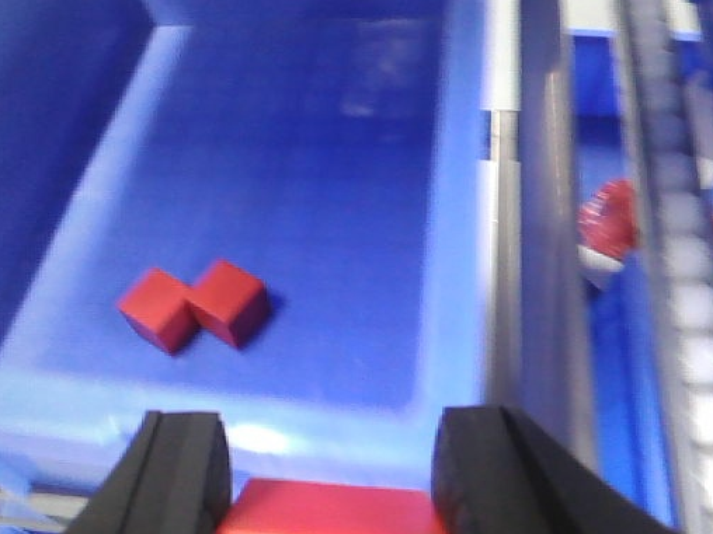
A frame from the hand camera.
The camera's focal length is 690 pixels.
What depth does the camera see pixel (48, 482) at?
Estimated at 343 millimetres.
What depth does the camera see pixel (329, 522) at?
Estimated at 97 millimetres.
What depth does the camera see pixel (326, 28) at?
Estimated at 613 millimetres.
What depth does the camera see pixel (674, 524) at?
Estimated at 348 millimetres.
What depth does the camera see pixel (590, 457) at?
Estimated at 379 millimetres.
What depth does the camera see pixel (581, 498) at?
Estimated at 84 millimetres.
